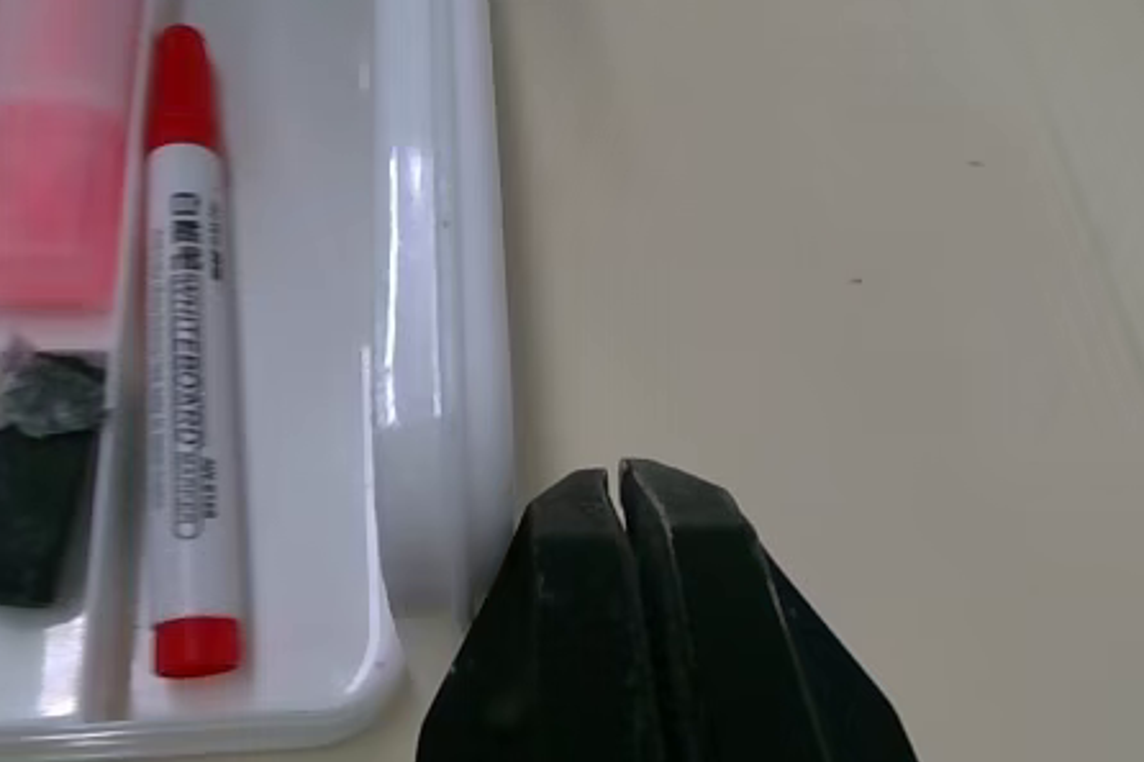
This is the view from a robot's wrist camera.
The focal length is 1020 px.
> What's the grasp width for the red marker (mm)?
14 mm
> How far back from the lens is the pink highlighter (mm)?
179 mm
